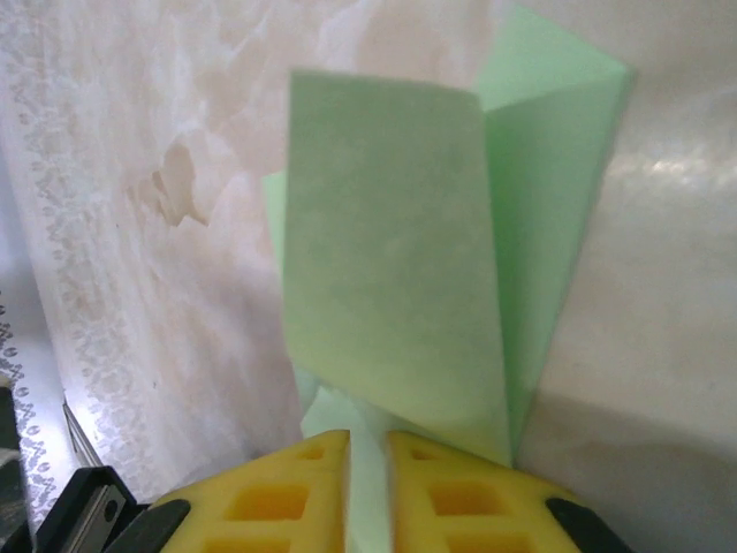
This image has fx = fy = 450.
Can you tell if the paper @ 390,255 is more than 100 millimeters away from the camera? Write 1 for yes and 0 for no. 0
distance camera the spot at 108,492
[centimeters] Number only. 13.8
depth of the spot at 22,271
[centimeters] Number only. 58.7
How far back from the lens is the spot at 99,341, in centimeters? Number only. 33.0
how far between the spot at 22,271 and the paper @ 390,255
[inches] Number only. 27.1
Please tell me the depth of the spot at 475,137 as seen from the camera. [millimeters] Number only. 63
